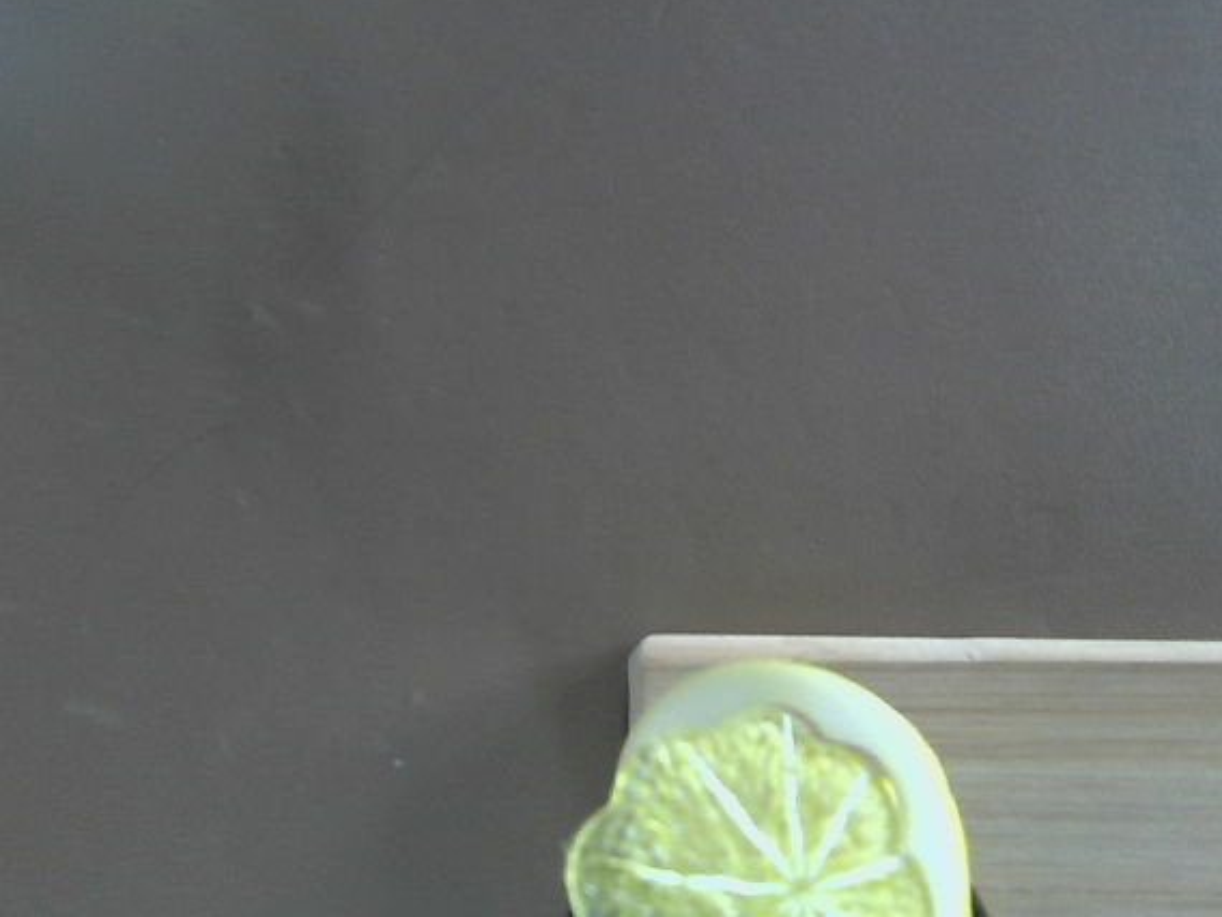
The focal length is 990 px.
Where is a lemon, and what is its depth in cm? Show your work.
Position in the image: (777, 793)
Endpoints: (614, 788), (947, 788)
Size in the image = 947 − 614 = 333 px
Real size ≈ 4.8 cm
Depth = focal length × real size / size in the image = 990 × 4.8 / 333 = 14.3 cm
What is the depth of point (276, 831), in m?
0.208
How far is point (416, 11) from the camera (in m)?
0.223
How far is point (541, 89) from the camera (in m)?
0.219
